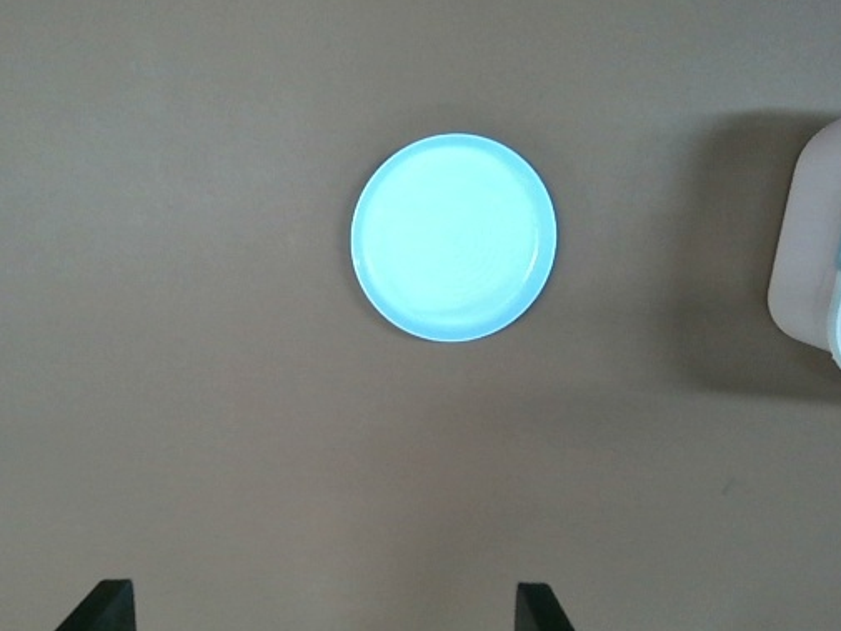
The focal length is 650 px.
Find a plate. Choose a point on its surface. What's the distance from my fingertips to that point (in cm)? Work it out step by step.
Where the fingertips would meet: pixel (324, 619), depth ≈ 16.4 cm
Plate: pixel (453, 222), depth ≈ 58.7 cm
Ahead = object depth - fingertip depth = 58.7 - 16.4 = 42.3 cm
Right of the fingertips ≈ 9.1 cm
Down from the fingertips ≈ -20.1 cm
Distance = sqrt(ahead^2 + right^2 + down^2) = sqrt(42.3^2 + 9.1^2 + (-20.1)^2) = 47.7 cm
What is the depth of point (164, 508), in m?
0.67
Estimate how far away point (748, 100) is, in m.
0.56
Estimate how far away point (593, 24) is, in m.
0.55
